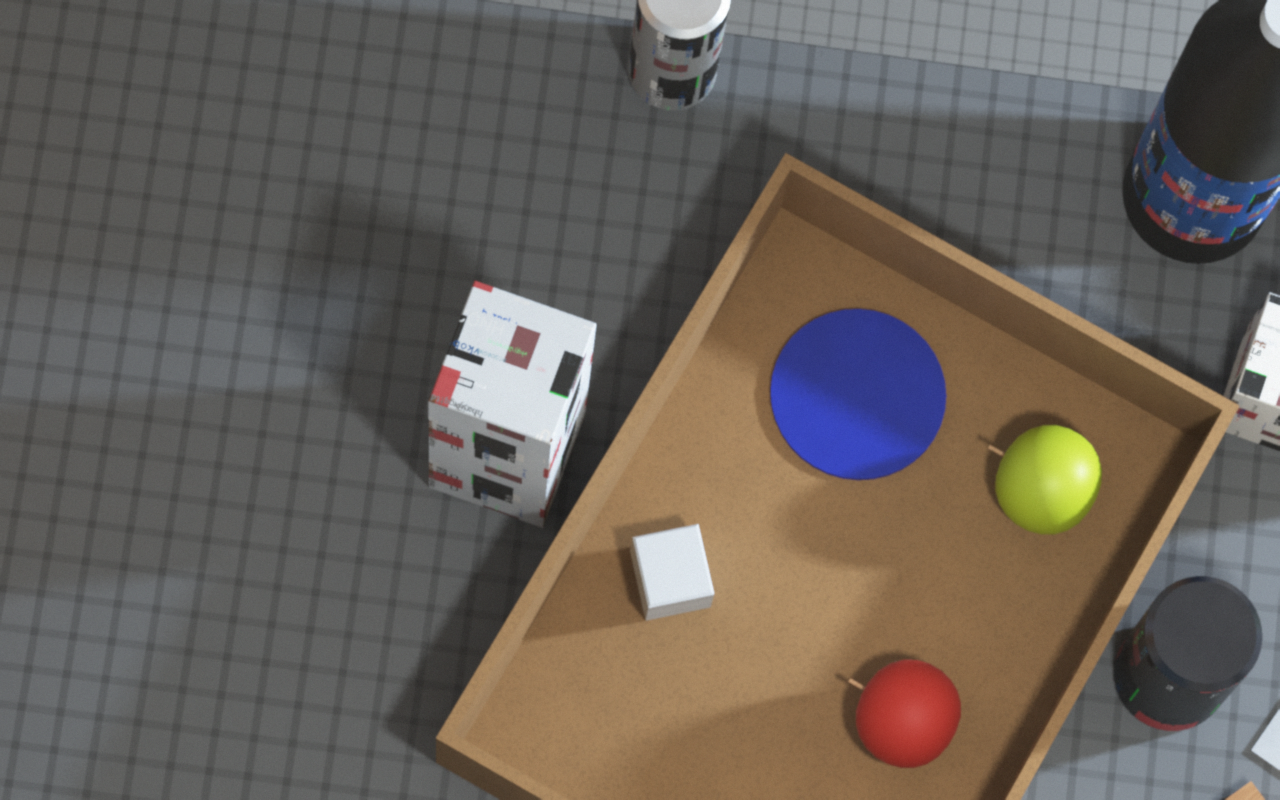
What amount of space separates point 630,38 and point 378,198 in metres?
0.182

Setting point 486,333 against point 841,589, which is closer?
point 486,333

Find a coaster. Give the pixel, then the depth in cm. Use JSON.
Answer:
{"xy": [858, 394], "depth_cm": 256.6}

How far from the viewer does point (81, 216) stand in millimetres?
2581

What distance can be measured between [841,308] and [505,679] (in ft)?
0.985

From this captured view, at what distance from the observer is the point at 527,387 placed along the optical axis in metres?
2.365

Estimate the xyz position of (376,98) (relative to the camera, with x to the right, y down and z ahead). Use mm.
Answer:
(-158, -181, 2609)

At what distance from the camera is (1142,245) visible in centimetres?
260.6

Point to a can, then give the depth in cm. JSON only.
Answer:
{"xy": [676, 50], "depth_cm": 250.9}

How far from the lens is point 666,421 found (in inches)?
100.83

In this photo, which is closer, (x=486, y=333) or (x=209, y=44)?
(x=486, y=333)

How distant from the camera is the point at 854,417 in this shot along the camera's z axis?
8.408ft

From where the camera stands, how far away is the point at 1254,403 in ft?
8.231

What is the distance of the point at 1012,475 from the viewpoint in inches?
98.72

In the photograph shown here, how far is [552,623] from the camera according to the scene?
252.6 centimetres

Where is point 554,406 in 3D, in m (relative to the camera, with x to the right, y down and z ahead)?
(-0.046, 0.004, 2.363)

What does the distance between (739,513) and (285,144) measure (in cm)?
35.1

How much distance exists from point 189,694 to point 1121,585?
21.47 inches
